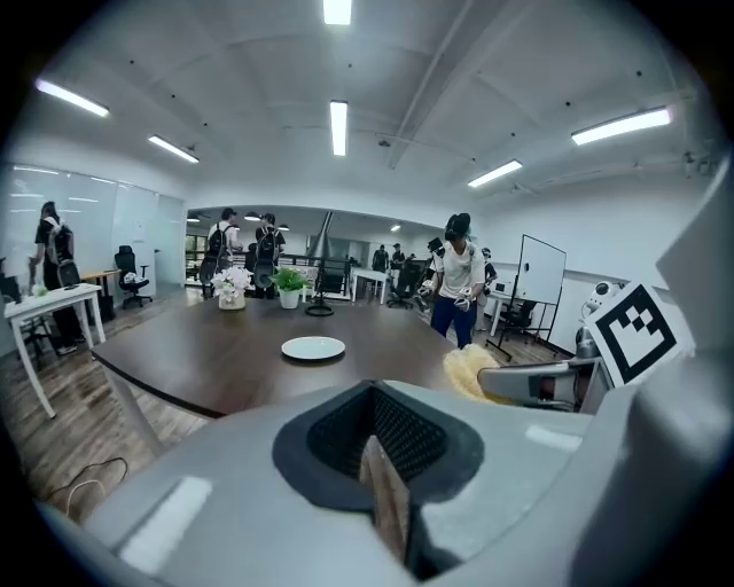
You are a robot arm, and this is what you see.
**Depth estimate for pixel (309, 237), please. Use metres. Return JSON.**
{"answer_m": 4.05}

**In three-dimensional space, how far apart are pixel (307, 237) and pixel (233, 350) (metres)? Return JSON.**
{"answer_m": 4.16}

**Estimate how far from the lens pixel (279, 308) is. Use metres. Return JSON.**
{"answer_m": 0.79}

